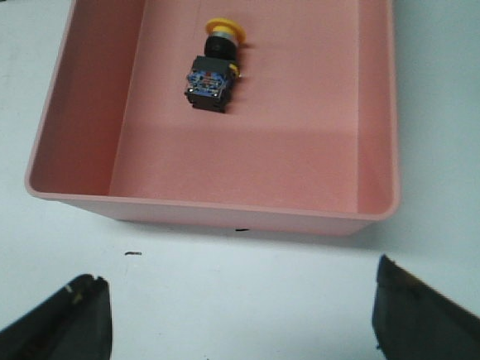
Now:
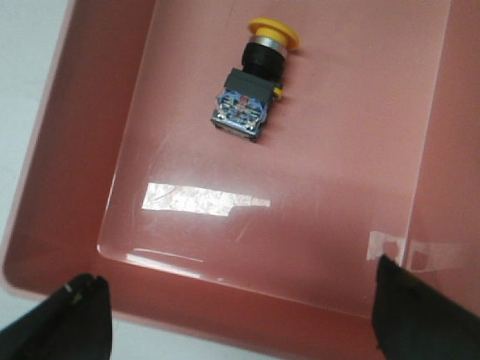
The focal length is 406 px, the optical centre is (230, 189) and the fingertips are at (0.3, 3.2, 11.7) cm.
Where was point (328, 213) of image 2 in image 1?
[290, 155]
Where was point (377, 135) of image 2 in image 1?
[320, 94]
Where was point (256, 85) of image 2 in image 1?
[216, 64]
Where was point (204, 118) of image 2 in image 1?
[182, 101]
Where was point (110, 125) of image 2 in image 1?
[110, 110]
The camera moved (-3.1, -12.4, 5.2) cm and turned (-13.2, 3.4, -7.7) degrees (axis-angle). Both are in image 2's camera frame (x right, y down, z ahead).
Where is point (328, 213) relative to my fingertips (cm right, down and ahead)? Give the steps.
In image 1: (290, 155)
Lens distortion: small
Corrected for the turn = (290, 155) rotated by (13.2, -3.4, 7.7) degrees = (278, 65)
Shift in y = 65 - 213 = -148 px
Pixels from centre = 65 - 189 = -124 px
Depth = (focal length * move down - pixels from centre * move ahead) / shift = (406 * (-12.4) - (-124) * 5.2) / (-148) = (-5034.4 - (-644.8)) / (-148) = -4389.6 / (-148) = 29.7 cm
Right of the camera = (x - centre x) * depth / focal length = (328 - 230) * 29.7 / 406 = 7.2 cm
Down from the camera = (y - centre y) * depth / focal length = (213 - 189) * 29.7 / 406 = 1.8 cm
Offset = (right, down, depth) - fingertips = (7.2, 1.8, 29.7) - (0.3, 3.2, 11.7) = (6.9, -1.4, 18.0) cm
Would closing now pinch that exact spot? no
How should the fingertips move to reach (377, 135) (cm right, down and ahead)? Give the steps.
In image 1: (320, 94)
Lens distortion: small
Corrected for the turn = (320, 94) rotated by (13.2, -3.4, 7.7) degrees = (321, 3)
Shift in y = 3 - 135 = -132 px
Pixels from centre = 3 - 189 = -186 px
Depth = (focal length * move down - pixels from centre * move ahead) / shift = (406 * (-12.4) - (-186) * 5.2) / (-132) = (-5034.4 - (-967.2)) / (-132) = -4067.2 / (-132) = 30.8 cm
Right of the camera = (x - centre x) * depth / focal length = (377 - 230) * 30.8 / 406 = 11.2 cm
Down from the camera = (y - centre y) * depth / focal length = (135 - 189) * 30.8 / 406 = -4.1 cm
Offset = (right, down, depth) - fingertips = (11.2, -4.1, 30.8) - (0.3, 3.2, 11.7) = (10.9, -7.3, 19.1) cm
Would closing now pinch that exact spot? no
